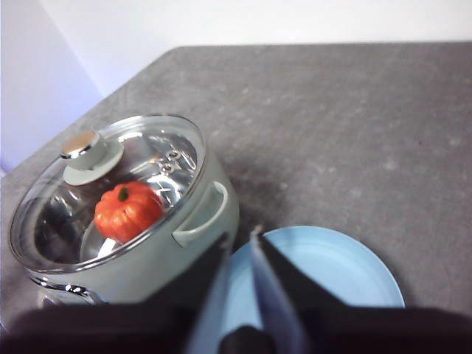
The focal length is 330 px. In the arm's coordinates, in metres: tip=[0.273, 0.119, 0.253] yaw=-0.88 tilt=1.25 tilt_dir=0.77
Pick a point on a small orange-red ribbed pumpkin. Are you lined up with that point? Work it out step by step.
Small orange-red ribbed pumpkin: at (128, 209)
Going straight down, the gripper lands: below the picture
Offset right in the picture ≈ -0.171 m
Offset up in the picture ≈ 0.190 m
Picture right, in the arm's axes = (cos(yaw), sin(yaw)) = (cos(-0.88), sin(-0.88)) = (0.637, -0.771)
Picture up, in the arm's axes = (-sin(yaw), cos(yaw)) = (0.771, 0.637)
Move = offset right × picture right + offset up × picture up = -0.171 × (0.637, -0.771) + 0.190 × (0.771, 0.637) = (0.038, 0.253) m
Target = tip + move = (0.273, 0.119) + (0.038, 0.253) = (0.311, 0.372) m
Length of the move = √(0.038² + 0.253²) = 0.256 m
Lined up (within 0.02 m)? 0.256 ≥ 0.02, so no
